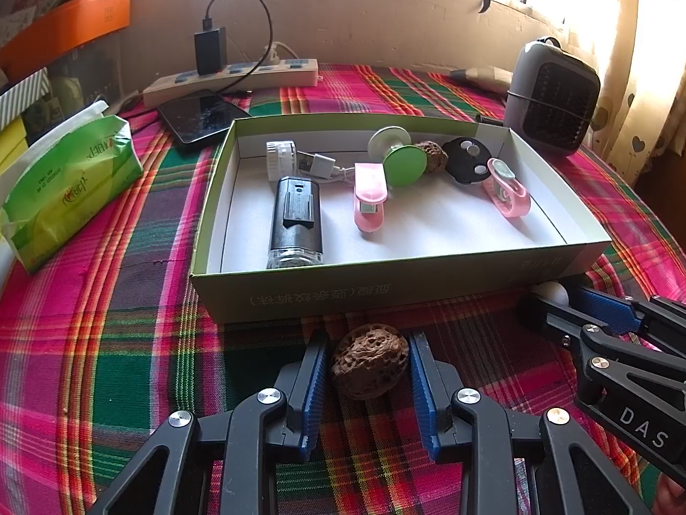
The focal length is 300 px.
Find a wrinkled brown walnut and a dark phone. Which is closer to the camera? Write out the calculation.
Wrinkled brown walnut: pixel (371, 356), depth ≈ 10.0 cm
Dark phone: pixel (200, 118), depth ≈ 24.3 cm
Comparison: 10.0 < 24.3
Answer: wrinkled brown walnut
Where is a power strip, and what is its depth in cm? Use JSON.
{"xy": [301, 72], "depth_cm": 32.6}
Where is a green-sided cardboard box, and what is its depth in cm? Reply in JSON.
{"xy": [442, 242], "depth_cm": 17.7}
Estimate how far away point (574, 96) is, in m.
0.243
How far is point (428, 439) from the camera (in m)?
0.071
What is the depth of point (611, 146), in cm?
63.0
